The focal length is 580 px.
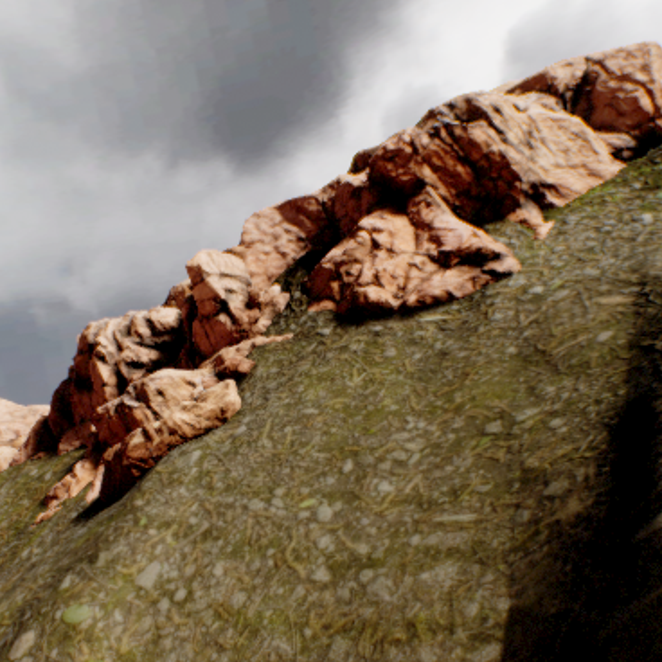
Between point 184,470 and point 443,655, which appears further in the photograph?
point 184,470

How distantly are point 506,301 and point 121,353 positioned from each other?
3710 centimetres

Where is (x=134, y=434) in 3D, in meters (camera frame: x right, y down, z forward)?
(-12.75, 6.71, 35.24)

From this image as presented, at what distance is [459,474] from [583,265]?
63.1 ft

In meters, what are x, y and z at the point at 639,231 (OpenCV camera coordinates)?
(18.78, -5.69, 40.03)

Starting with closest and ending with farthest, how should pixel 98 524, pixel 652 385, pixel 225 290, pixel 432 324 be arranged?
pixel 652 385, pixel 98 524, pixel 432 324, pixel 225 290

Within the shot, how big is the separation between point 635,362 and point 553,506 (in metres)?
8.20

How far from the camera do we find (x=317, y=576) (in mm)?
22481

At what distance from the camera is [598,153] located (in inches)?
1998

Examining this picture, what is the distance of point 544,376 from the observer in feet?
94.7

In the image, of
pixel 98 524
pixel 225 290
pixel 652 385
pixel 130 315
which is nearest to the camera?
pixel 652 385

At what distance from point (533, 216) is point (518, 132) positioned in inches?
320

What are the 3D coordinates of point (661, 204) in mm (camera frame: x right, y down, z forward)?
(21282, -7771, 42877)

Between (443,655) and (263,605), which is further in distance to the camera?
(263,605)

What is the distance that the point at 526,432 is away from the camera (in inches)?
1003

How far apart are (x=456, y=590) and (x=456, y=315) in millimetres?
23029

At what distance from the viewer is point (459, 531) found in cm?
2166

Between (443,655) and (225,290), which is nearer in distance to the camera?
(443,655)

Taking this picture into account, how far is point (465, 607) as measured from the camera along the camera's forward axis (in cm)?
1819

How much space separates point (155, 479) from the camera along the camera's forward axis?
31965mm

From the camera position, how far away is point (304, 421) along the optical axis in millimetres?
33444

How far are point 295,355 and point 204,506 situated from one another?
15445 mm

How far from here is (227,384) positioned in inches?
1595
